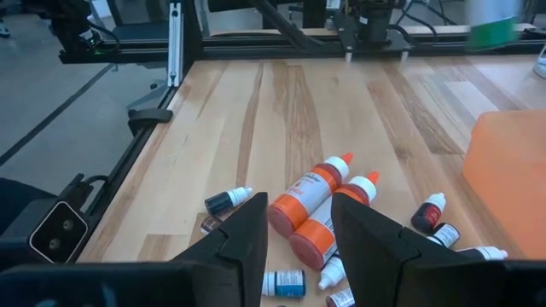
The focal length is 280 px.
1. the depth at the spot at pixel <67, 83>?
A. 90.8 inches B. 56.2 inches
A
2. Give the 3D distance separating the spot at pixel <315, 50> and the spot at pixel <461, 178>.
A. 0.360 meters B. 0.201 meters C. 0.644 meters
A
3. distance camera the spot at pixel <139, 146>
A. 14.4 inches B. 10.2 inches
A
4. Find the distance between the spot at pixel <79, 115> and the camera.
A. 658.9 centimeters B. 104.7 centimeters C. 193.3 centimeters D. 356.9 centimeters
C
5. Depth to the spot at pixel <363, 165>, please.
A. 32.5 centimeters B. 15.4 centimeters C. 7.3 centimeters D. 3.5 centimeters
A
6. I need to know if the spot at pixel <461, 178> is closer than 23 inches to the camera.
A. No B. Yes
B
